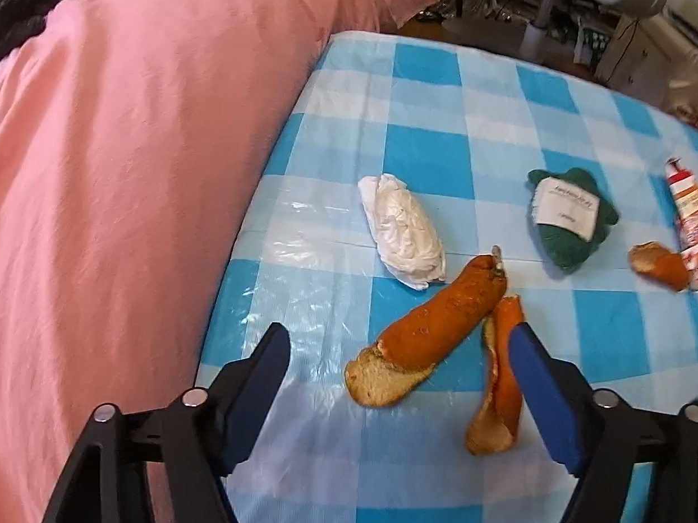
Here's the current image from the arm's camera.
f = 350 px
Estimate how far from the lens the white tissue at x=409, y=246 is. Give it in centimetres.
Maybe 16.4 centimetres.

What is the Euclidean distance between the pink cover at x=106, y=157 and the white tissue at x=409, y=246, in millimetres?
Around 168 millimetres.

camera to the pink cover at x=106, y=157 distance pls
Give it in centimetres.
Close to 13.1 centimetres.

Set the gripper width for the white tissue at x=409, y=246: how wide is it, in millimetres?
30 millimetres wide.

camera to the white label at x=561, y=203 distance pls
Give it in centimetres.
Its depth is about 17.9 centimetres.

